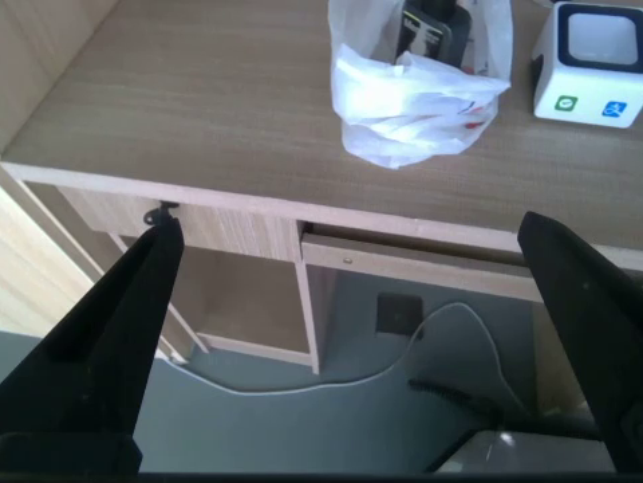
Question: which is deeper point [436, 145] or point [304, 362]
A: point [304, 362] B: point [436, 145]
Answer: A: point [304, 362]

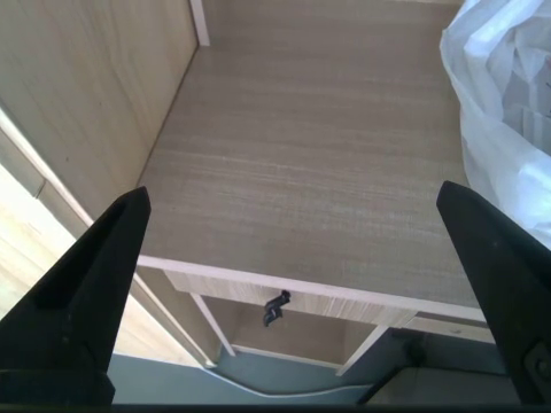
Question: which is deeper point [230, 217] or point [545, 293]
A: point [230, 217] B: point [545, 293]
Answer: A: point [230, 217]

